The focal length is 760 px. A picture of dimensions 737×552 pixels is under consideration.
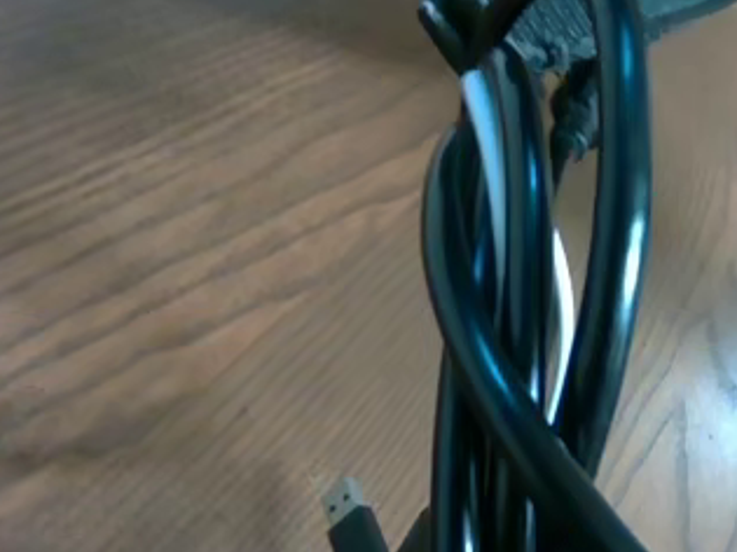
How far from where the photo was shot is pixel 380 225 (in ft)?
1.204

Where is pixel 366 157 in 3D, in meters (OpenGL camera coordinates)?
(0.000, 0.059, -0.388)

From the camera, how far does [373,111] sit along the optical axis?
410mm

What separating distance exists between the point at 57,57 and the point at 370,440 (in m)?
0.199

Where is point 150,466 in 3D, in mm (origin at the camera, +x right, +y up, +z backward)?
(-68, -61, -259)

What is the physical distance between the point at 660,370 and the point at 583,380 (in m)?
0.371

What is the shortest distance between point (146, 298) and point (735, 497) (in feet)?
1.027

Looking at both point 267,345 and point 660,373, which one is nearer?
point 267,345

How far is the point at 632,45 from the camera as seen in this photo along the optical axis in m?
0.073

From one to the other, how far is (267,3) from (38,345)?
0.757 feet

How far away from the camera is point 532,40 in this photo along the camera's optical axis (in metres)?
0.126

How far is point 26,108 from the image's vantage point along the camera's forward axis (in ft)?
1.020

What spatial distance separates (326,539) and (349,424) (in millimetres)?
46

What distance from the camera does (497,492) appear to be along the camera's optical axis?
0.074m

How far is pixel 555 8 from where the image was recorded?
12.3 centimetres

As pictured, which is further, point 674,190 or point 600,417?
point 674,190

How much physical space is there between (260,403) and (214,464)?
0.030 m

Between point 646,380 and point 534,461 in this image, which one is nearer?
point 534,461

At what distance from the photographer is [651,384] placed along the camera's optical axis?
40.1cm

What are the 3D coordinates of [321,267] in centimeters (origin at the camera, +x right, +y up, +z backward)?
(-1.9, 0.3, -33.6)

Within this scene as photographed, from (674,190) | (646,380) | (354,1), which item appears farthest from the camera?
(674,190)

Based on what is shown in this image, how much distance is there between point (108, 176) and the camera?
31.1 cm

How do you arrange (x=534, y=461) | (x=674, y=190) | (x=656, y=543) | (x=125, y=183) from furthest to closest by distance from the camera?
(x=674, y=190), (x=656, y=543), (x=125, y=183), (x=534, y=461)
